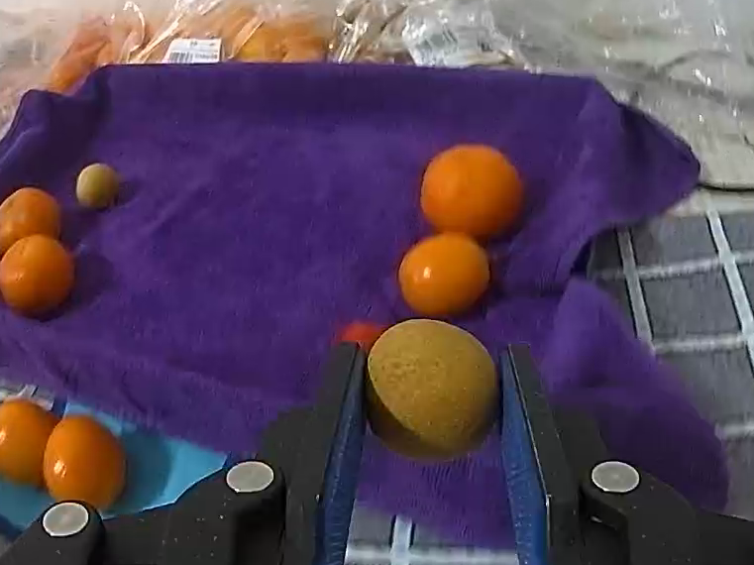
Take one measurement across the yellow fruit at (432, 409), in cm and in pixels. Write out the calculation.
True span ≈ 2.7 cm
Opposite edges: (432, 320), (432, 460)
Apparent span = 460 − 320 = 140 px
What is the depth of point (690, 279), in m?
0.233
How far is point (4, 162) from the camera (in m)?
0.297
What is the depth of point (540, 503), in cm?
7.4
